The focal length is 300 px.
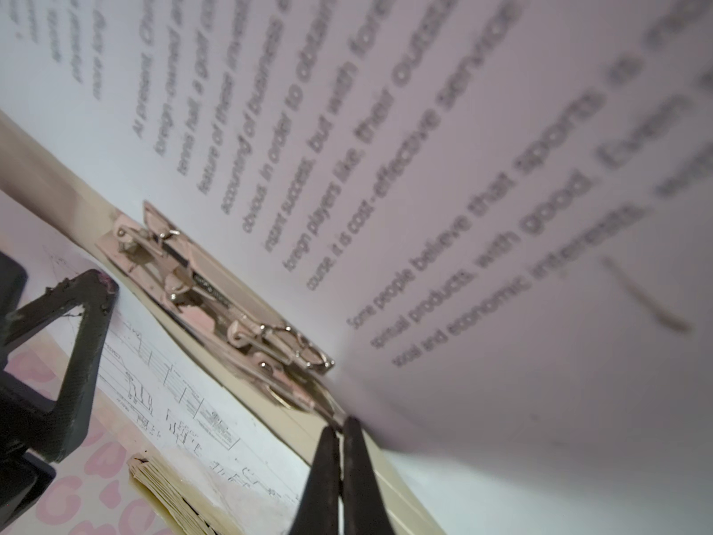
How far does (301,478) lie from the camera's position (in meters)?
0.148

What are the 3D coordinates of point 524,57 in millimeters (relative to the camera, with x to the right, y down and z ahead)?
(19, -23, 36)

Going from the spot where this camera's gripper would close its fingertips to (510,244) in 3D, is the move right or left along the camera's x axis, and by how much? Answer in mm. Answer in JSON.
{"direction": "right", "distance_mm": 30}

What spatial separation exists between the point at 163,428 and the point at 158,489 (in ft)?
0.849

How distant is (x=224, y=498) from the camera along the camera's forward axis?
269 millimetres

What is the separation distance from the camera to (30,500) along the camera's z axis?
11.4 cm

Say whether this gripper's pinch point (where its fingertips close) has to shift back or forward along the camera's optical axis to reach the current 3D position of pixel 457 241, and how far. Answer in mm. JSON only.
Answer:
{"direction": "back", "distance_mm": 44}

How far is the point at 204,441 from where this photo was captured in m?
0.198

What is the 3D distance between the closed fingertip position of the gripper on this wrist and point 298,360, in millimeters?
26

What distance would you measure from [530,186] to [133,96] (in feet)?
0.249

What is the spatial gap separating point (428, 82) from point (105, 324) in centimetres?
16.7

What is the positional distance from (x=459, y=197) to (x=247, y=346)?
0.083 metres

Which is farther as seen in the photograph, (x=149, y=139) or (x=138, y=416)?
(x=138, y=416)

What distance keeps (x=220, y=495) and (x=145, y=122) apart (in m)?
0.321

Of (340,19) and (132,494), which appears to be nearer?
(340,19)

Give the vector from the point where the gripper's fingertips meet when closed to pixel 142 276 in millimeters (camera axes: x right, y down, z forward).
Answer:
(-72, -48, 10)

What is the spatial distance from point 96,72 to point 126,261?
6.4 cm

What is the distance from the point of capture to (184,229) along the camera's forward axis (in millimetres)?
82

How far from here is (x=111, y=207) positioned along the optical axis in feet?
0.312

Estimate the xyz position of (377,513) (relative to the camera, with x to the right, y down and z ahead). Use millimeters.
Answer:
(4, 47, 61)

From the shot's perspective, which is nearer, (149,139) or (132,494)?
(149,139)

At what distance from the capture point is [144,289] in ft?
0.353

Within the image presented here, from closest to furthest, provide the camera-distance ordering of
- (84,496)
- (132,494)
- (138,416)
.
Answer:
1. (138,416)
2. (84,496)
3. (132,494)

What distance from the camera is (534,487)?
0.080m

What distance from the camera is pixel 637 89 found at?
0.035m

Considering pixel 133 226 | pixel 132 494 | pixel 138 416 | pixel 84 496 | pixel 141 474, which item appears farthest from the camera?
pixel 132 494

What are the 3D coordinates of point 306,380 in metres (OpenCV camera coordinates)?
(-0.017, 0.035, 0.100)
